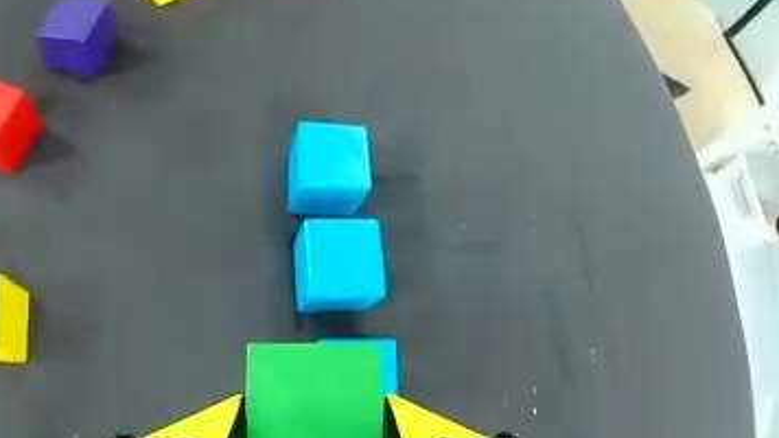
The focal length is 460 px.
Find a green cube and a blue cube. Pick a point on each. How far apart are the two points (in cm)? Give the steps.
Green cube: pixel (314, 397), depth ≈ 9.4 cm
Blue cube: pixel (340, 255), depth ≈ 17.2 cm
Offset in the image plane ≈ 2.8 cm
Depth offset = 17.2 - 9.4 = 7.8 cm
Distance = sqrt(offset in the image plane^2 + depth offset^2) = sqrt(2.8^2 + 7.8^2) = 8.3 cm
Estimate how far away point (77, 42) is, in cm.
18.4
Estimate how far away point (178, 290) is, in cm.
18.4
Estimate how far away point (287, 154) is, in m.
0.216
